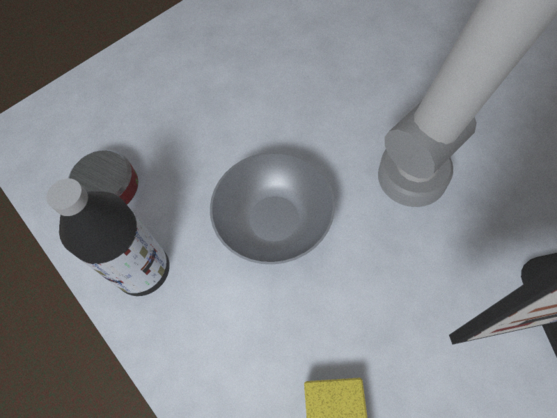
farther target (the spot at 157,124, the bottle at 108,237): the spot at 157,124
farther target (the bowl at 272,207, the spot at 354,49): the spot at 354,49
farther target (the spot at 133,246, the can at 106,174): the can at 106,174
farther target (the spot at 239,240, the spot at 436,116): the spot at 239,240
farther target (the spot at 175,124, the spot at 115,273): the spot at 175,124
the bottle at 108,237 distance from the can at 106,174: 0.194 m
